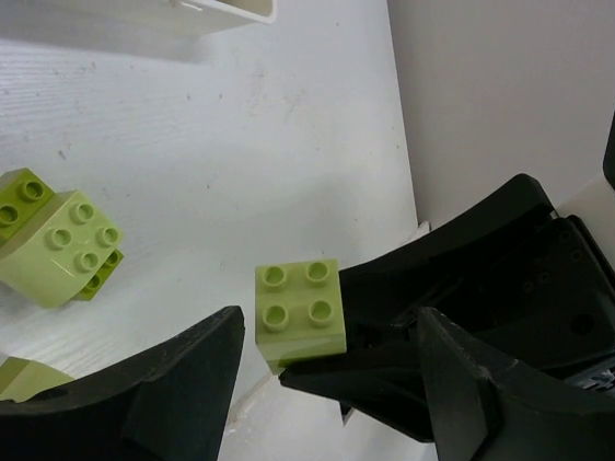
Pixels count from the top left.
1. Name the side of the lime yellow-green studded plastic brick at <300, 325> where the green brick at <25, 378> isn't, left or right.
right
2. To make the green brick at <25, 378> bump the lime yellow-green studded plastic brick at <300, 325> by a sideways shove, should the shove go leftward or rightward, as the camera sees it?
rightward
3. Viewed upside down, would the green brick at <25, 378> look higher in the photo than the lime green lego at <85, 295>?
yes
